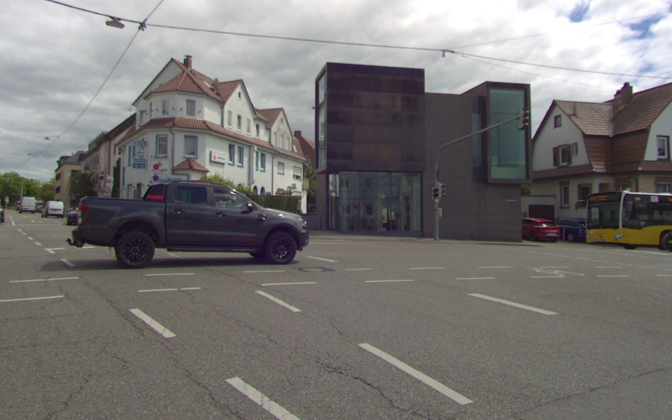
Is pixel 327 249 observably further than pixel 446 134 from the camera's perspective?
No

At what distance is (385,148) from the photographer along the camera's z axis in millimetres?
27395

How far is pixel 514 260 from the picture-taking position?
47.2 ft

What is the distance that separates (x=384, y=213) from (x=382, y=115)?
32476mm

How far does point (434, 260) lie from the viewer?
13298 millimetres

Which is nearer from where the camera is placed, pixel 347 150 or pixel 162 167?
pixel 347 150

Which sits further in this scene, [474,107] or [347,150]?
[474,107]

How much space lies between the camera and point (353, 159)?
26.9 metres

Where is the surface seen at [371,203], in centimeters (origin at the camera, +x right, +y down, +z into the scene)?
(448, -76, 5950)

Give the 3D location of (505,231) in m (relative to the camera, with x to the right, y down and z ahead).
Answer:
(10.47, 1.29, 29.74)

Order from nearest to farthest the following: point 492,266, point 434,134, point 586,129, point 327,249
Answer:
point 492,266 → point 327,249 → point 434,134 → point 586,129

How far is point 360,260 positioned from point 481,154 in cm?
1986

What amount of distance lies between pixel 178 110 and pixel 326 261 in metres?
27.7

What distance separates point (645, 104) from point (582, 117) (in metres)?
4.03

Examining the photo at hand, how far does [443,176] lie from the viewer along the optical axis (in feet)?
94.6

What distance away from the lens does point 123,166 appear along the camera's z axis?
43.5 meters

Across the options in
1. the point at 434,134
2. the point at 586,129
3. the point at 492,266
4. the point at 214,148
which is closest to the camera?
the point at 492,266

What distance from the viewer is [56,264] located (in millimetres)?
9835

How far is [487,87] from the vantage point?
29.3 metres

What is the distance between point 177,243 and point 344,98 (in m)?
19.0

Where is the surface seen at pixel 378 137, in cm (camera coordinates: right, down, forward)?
(251, -418, 2745)

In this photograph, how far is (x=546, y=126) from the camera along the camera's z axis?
37.9m

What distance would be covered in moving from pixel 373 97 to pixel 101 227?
67.4ft
